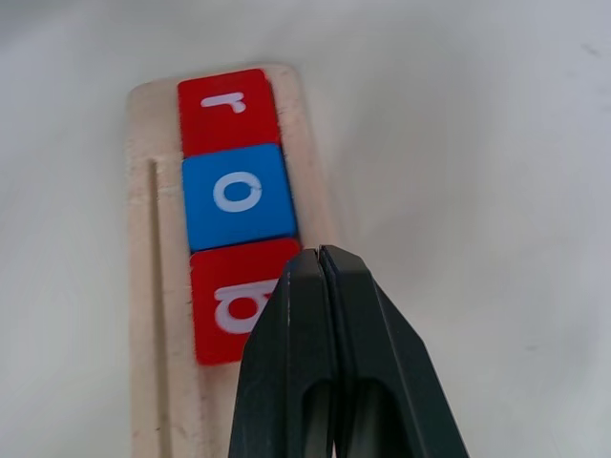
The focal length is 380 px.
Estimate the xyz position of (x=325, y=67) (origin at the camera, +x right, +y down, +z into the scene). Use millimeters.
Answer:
(9, -62, 143)

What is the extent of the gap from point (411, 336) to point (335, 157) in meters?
0.08

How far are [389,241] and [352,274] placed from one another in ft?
0.16

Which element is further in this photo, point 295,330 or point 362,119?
point 362,119

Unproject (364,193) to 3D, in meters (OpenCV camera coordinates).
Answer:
(0.021, -0.012, 0.126)

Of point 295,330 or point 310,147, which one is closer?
point 295,330

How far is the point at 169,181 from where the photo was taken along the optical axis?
121mm

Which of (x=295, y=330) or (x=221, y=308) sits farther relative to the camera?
(x=221, y=308)

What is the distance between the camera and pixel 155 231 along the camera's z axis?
0.12 m

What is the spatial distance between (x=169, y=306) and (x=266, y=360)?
2.29 inches

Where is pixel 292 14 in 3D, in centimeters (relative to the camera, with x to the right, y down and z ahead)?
(-0.3, -8.8, 15.4)

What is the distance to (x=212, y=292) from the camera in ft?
0.34

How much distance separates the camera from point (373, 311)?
0.07 m

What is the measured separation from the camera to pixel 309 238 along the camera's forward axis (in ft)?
0.37

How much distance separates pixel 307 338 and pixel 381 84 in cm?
10.9

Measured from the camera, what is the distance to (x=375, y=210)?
124mm

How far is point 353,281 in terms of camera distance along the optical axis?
7.2 cm

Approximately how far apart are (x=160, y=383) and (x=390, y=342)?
70 mm

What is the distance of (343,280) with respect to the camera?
72 mm

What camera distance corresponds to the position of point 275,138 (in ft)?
0.40
